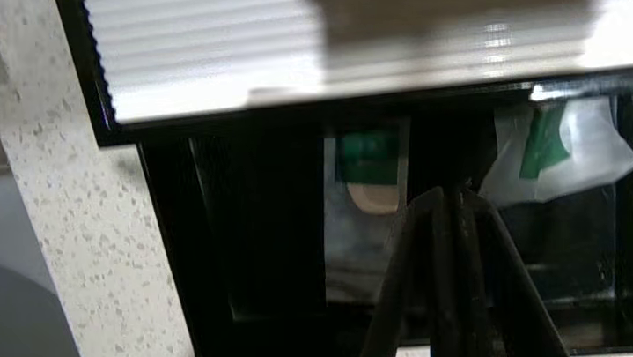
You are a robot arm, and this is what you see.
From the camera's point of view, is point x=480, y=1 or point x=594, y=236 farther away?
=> point x=594, y=236
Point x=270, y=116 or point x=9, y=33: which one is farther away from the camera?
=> point x=9, y=33
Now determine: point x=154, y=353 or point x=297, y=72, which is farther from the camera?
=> point x=154, y=353
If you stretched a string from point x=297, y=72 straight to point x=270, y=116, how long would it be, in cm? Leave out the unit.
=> 1.9
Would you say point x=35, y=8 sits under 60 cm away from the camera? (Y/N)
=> Y
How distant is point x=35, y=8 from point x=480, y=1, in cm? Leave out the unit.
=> 22.2
